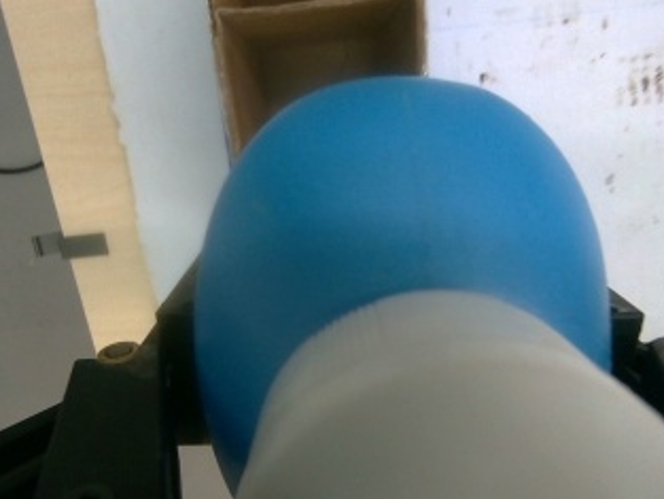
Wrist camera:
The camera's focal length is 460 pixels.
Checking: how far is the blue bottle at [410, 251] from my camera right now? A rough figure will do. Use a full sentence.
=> Measured from the camera, the blue bottle at [410, 251] is 77 mm away.
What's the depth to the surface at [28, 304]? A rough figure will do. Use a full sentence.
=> From where the picture was taken, the surface at [28, 304] is about 1104 mm away.
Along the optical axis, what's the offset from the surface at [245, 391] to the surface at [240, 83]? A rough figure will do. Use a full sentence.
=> Measured from the camera, the surface at [240, 83] sits behind the surface at [245, 391] by 176 mm.
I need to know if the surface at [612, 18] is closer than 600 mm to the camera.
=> Yes.
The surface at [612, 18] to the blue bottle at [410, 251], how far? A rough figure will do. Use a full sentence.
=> The blue bottle at [410, 251] lies at a distance from the surface at [612, 18] of about 401 mm.
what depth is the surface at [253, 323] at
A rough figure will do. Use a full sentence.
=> In this image, the depth of the surface at [253, 323] is roughly 82 mm.
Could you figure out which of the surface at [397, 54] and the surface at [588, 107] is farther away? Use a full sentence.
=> Of the two, the surface at [397, 54] and the surface at [588, 107], the farther is the surface at [588, 107].
